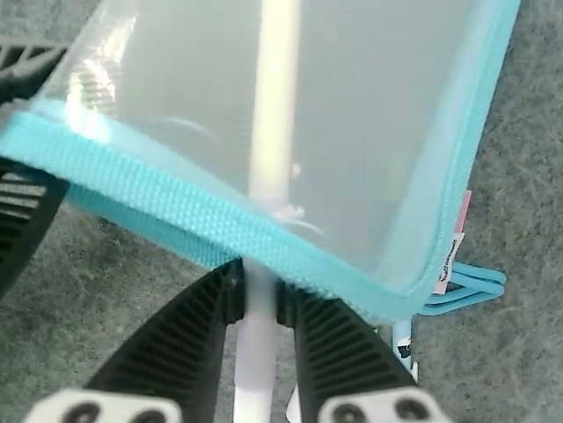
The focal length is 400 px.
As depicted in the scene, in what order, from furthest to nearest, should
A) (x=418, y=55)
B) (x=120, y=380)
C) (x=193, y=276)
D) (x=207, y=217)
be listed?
(x=193, y=276), (x=418, y=55), (x=207, y=217), (x=120, y=380)

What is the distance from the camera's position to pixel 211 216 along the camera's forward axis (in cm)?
11.1

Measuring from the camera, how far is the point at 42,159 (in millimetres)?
112

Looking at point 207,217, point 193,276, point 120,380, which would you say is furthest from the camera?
point 193,276

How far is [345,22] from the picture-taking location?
0.179 metres

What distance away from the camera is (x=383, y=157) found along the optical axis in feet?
0.634

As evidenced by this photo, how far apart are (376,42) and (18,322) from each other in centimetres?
24.7

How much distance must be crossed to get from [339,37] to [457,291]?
158mm

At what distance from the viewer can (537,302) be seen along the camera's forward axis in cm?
24.4

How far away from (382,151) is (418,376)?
15.0 centimetres

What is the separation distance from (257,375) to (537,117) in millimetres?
199

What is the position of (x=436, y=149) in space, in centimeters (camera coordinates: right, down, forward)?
(7.3, -3.1, 19.6)

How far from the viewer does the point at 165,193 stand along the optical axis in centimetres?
10.9

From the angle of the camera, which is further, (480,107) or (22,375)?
(22,375)

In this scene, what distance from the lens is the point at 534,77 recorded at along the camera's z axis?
21.3 cm

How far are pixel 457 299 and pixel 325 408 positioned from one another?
0.185 metres

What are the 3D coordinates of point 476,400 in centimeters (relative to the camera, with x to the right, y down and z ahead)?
(12.0, 12.2, 25.7)

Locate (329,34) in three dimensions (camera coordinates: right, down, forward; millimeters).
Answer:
(18, -79, 177)

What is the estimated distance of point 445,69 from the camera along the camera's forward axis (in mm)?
196

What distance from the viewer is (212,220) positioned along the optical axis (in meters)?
0.111

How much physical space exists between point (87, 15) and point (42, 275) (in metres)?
0.140

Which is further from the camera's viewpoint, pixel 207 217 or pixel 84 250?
pixel 84 250

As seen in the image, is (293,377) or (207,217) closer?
(207,217)
